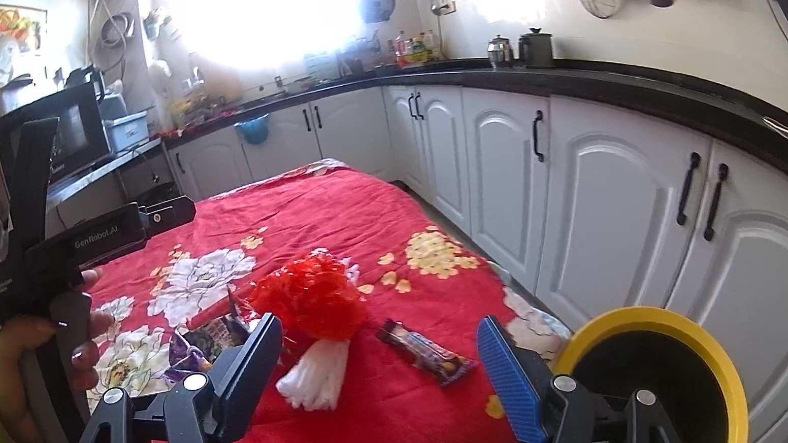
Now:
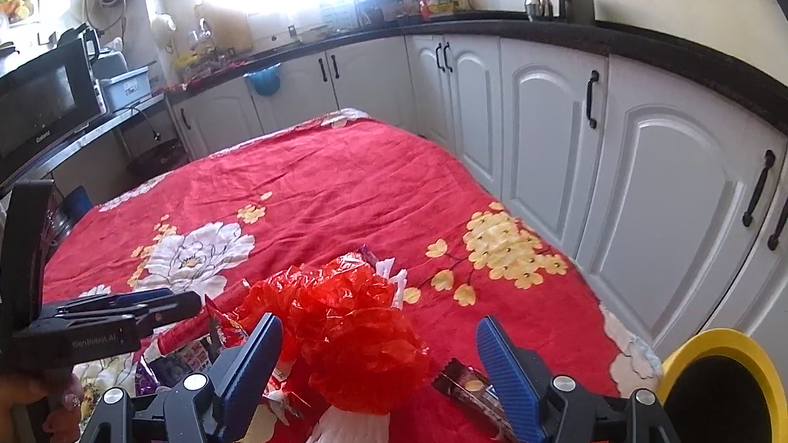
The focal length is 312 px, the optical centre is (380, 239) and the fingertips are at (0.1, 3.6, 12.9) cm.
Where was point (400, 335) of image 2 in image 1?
[347, 287]
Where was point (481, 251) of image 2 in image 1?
[416, 258]
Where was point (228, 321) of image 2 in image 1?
[242, 303]
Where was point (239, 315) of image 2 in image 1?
[249, 300]
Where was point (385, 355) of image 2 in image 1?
[338, 295]
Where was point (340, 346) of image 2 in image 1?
[313, 293]
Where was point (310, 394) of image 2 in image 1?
[295, 332]
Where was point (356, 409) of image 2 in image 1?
[324, 337]
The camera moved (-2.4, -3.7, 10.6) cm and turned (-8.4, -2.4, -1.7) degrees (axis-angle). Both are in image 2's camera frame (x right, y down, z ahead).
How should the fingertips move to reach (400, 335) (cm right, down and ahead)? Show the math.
Same point in image 1: (347, 287)
Lens distortion: small
Without the rotation = (347, 287) rotated by (8.4, 2.4, 1.7) degrees = (360, 240)
Disparity in y = 240 - 335 = -95 px
Pixels from centre = 240 - 239 = 1 px
Depth = (focal length * move down - pixels from centre * move ahead) / disparity = (312 * (-3.7) - 1 * 10.6) / (-95) = (-1154.4 - 10.6) / (-95) = -1165 / (-95) = 12.3 cm
Right of the camera = (x - centre x) * depth / focal length = (400 - 380) * 12.3 / 312 = 0.8 cm
Down from the camera = (y - centre y) * depth / focal length = (335 - 239) * 12.3 / 312 = 3.8 cm
From the fingertips = (right, down, depth) - fingertips = (0.8, 3.8, 12.3) - (0.1, 3.6, 12.9) = (0.7, 0.2, -0.6) cm
Between the fingers? yes
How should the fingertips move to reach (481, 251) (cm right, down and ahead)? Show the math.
Same point in image 1: (416, 258)
Lens distortion: too large to triangulate
Estimated depth ≈ 23.1 cm
Right of the camera ≈ 7.8 cm
Down from the camera ≈ 1.0 cm
From the fingertips = (right, down, depth) - fingertips = (7.8, 1.0, 23.1) - (0.1, 3.6, 12.9) = (7.7, -2.6, 10.2) cm
Between the fingers? no
